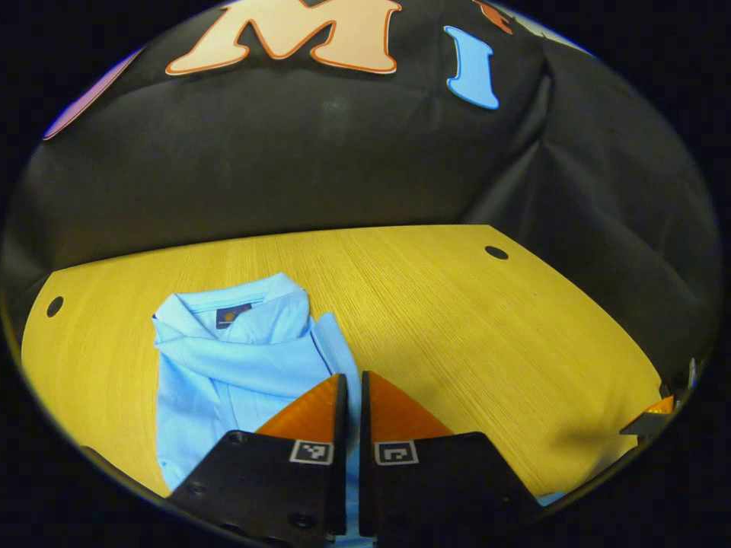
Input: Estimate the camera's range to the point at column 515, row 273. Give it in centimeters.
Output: 37.8 cm
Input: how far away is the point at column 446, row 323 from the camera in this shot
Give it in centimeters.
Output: 26.6 cm
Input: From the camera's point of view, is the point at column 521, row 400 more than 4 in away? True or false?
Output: true
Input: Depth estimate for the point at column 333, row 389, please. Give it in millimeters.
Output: 116 mm
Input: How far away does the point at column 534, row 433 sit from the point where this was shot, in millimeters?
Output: 143 mm
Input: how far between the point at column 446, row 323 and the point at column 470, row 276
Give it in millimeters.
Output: 122 mm
